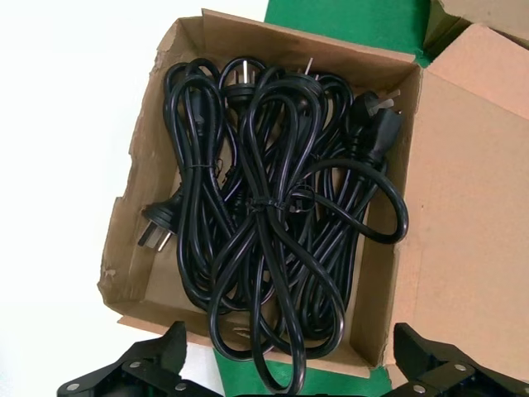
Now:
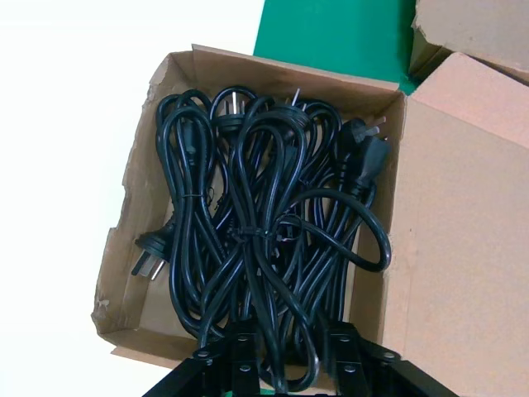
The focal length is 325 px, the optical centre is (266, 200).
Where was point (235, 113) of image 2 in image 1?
[245, 82]
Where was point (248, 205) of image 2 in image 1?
[260, 175]
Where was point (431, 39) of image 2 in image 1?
[448, 10]
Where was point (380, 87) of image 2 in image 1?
[396, 58]
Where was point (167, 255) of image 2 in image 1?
[174, 226]
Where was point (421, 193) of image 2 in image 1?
[434, 169]
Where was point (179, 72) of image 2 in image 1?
[188, 40]
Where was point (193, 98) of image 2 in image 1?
[201, 68]
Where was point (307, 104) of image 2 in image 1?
[319, 76]
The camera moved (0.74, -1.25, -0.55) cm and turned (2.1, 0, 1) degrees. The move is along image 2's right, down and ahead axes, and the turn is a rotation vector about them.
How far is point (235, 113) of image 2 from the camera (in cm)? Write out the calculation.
Same point in image 1: (245, 82)
Lens distortion: small
With the camera's turn undone = (245, 82) rotated by (-2.1, 0, -1) degrees = (243, 96)
Shift in y = 96 - 113 = -17 px
Pixels from centre = 96 - 200 = -104 px
Depth = (focal length * move down - pixels from centre * move ahead) / shift = (325 * (-1.25) - (-104) * (-0.55)) / (-17) = (-406.25 - 57.2) / (-17) = -463.45 / (-17) = 27.3 cm
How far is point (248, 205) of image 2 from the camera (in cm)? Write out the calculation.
Same point in image 1: (260, 175)
Lens distortion: small
With the camera's turn undone = (260, 175) rotated by (-2.1, 0, -1) degrees = (260, 187)
Shift in y = 187 - 205 = -18 px
Pixels from centre = 187 - 200 = -13 px
Depth = (focal length * move down - pixels from centre * move ahead) / shift = (325 * (-1.25) - (-13) * (-0.55)) / (-18) = (-406.25 - 7.15) / (-18) = -413.4 / (-18) = 23.0 cm
